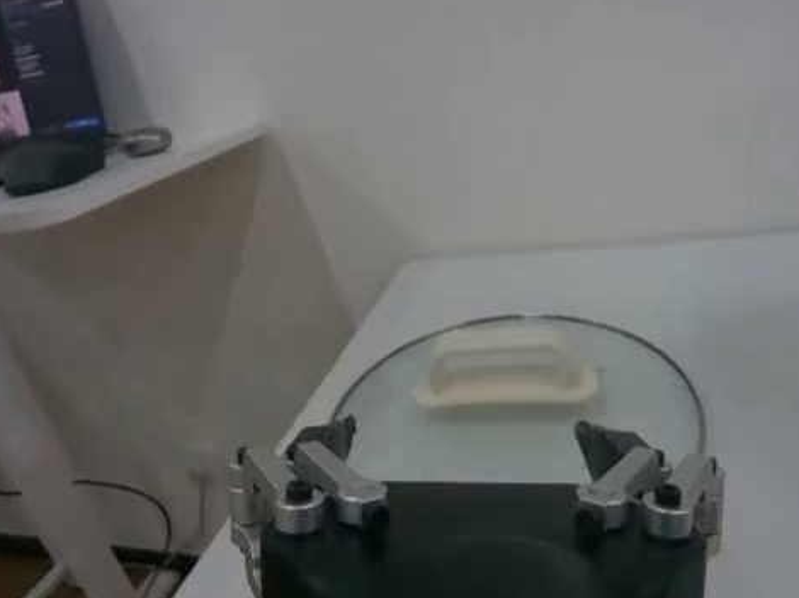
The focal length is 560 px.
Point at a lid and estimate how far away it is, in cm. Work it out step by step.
Location: (468, 406)
Opposite edges: (344, 399), (697, 399)
Span in the image = 697 − 344 = 353 px
Physical span ≈ 28.0 cm
Depth = focal length × physical span ÷ span in the image = 560 × 28.0 ÷ 353 = 44.4 cm
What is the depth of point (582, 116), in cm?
62.6
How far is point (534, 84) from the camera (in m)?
0.624
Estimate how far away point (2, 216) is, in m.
0.451
